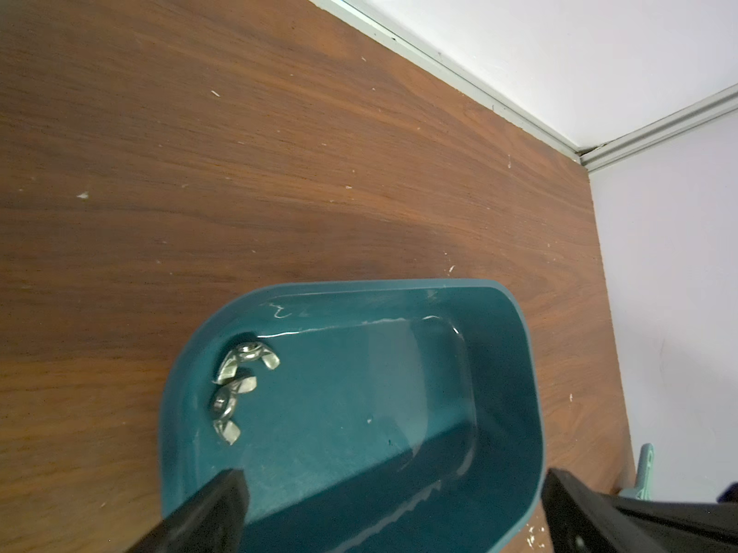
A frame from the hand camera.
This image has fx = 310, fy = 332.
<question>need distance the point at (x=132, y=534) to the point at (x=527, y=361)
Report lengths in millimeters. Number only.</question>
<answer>262</answer>
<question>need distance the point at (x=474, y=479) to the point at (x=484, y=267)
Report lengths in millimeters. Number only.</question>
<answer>197</answer>
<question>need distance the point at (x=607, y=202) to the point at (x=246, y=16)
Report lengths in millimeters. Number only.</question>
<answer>646</answer>
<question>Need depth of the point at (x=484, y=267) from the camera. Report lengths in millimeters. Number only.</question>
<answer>341</answer>
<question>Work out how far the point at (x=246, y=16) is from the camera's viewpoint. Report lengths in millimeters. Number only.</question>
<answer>232</answer>
